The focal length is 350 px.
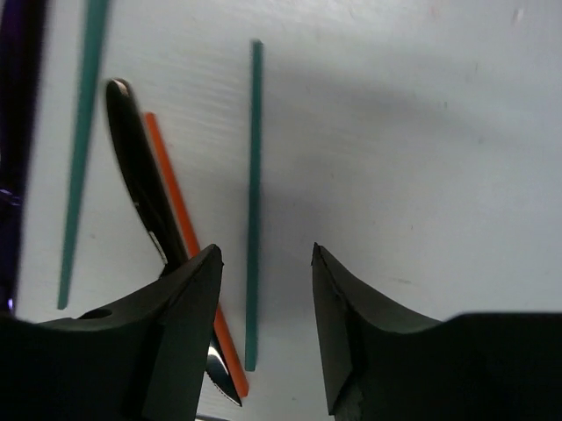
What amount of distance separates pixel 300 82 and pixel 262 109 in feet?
0.064

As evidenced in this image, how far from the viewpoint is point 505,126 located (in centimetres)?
14.7

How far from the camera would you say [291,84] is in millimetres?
145

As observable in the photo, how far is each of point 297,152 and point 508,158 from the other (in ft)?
0.313

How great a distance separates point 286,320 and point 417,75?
146 millimetres

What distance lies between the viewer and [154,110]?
153mm

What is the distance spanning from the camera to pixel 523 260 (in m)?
0.177

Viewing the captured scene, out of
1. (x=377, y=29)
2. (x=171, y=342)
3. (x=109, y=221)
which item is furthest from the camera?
(x=109, y=221)

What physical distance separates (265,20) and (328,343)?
12.1 centimetres

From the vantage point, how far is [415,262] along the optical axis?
181 mm

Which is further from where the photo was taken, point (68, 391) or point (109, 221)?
point (109, 221)

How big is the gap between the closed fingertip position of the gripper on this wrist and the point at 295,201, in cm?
3.3

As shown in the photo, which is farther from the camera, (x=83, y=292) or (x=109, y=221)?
(x=83, y=292)

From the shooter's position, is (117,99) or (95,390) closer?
(95,390)

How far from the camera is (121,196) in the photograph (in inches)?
6.83

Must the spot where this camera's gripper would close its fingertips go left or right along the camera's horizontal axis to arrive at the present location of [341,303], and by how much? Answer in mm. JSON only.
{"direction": "right", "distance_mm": 21}

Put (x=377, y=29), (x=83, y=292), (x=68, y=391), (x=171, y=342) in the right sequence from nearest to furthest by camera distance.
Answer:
(x=68, y=391)
(x=171, y=342)
(x=377, y=29)
(x=83, y=292)

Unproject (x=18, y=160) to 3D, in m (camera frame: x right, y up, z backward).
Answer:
(-0.129, 0.027, -0.166)

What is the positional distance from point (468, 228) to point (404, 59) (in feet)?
0.290

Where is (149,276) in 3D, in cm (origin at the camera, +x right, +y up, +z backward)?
(-7.5, -3.5, -19.6)

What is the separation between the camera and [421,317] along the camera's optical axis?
0.251ft

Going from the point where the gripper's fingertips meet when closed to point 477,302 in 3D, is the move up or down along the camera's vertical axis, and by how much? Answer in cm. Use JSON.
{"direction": "down", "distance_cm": 3.2}

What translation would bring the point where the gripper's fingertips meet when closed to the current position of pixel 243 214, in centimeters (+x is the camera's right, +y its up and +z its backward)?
(-1.3, 1.7, -2.5)

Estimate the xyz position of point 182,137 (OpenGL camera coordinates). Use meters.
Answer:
(-0.046, 0.036, -0.158)

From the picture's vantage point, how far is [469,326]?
0.111ft

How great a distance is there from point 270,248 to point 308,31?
0.339 feet

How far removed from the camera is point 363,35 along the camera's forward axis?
13.5 cm
